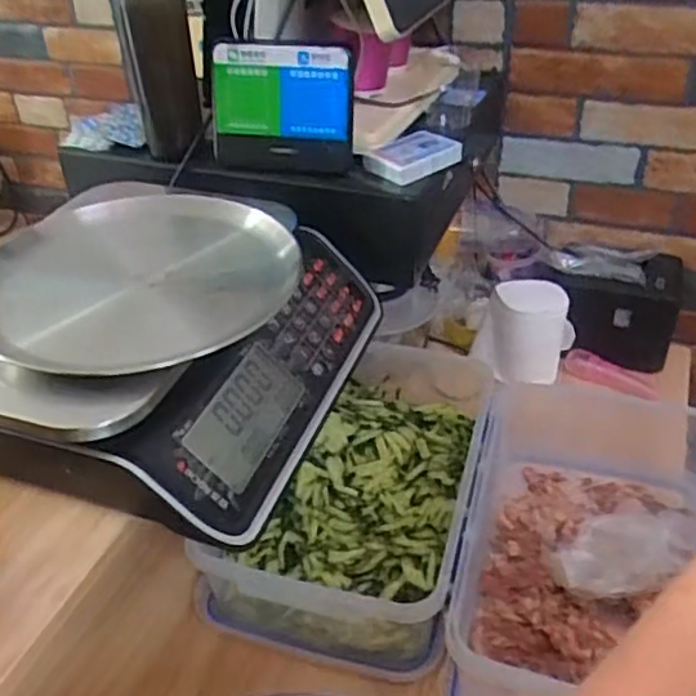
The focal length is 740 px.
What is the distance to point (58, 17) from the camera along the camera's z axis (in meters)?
1.054

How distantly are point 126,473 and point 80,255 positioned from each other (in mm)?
206

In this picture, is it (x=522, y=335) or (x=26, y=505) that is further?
(x=522, y=335)

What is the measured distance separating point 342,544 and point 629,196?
1.980 ft

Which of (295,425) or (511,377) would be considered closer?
(295,425)

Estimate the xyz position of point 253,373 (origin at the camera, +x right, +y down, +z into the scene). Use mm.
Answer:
(-73, 19, 572)

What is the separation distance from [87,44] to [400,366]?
2.163 feet

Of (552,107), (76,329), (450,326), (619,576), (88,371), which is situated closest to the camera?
(88,371)

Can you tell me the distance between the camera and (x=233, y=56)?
2.252 feet

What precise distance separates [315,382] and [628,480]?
431 mm

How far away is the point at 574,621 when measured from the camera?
0.694 metres

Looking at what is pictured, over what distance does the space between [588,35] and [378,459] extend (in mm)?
558

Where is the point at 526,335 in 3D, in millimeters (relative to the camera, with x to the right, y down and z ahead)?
(231, -16, 953)

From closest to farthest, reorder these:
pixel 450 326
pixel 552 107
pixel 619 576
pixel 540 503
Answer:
1. pixel 619 576
2. pixel 540 503
3. pixel 552 107
4. pixel 450 326

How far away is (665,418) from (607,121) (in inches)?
14.92

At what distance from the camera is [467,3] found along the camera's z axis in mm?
856

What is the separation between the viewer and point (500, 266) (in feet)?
3.436

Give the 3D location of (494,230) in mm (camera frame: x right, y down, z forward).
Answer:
(204, -164, 1027)

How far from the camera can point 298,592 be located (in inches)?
24.94

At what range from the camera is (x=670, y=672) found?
1.164 ft

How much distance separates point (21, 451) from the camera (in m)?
0.489

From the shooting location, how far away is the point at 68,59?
3.611ft

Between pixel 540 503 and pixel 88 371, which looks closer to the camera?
pixel 88 371
